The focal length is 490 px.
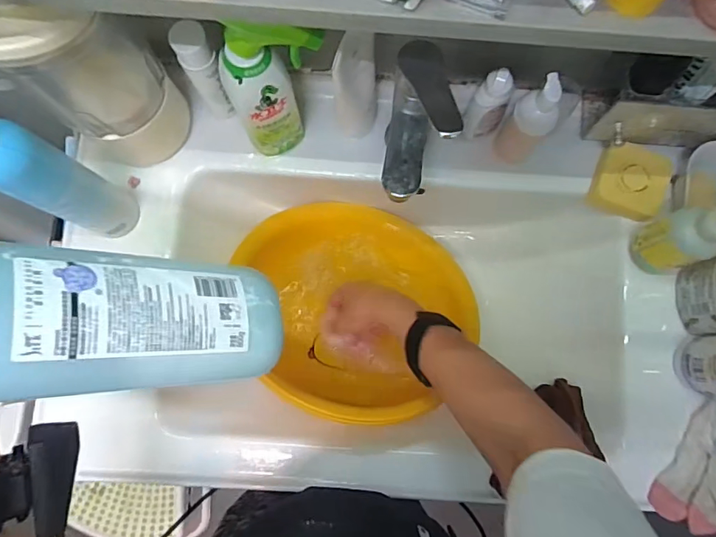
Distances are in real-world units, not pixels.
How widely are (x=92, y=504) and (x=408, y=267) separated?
3.457ft

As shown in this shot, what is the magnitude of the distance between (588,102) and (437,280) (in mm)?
298

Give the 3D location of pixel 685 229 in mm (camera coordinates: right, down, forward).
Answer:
(338, -41, 490)

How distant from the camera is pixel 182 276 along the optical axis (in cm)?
34.0

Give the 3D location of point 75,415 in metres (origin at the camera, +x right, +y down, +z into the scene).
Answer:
(-0.329, 0.172, 0.585)

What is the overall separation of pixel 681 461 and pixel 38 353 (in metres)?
0.64

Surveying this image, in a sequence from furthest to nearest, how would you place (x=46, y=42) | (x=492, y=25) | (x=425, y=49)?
(x=425, y=49) > (x=46, y=42) > (x=492, y=25)

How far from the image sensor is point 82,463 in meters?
0.58

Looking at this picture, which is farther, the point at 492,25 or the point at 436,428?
the point at 436,428

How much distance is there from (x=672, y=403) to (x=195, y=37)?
0.67m

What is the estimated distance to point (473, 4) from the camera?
306mm

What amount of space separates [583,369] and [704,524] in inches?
8.12

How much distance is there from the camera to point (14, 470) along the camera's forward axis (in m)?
0.32

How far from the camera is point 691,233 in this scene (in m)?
0.48

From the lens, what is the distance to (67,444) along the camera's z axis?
335 millimetres

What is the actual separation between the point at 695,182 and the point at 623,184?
0.374 feet

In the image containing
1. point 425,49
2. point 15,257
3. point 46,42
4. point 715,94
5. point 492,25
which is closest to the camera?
point 15,257

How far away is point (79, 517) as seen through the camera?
1.20 metres

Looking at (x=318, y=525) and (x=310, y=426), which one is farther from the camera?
(x=310, y=426)

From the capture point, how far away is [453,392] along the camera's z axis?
1.439 feet

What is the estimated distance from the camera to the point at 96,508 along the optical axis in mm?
1212

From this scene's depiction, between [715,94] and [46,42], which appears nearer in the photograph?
[46,42]

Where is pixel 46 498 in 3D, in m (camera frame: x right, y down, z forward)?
(-0.201, 0.148, 0.324)
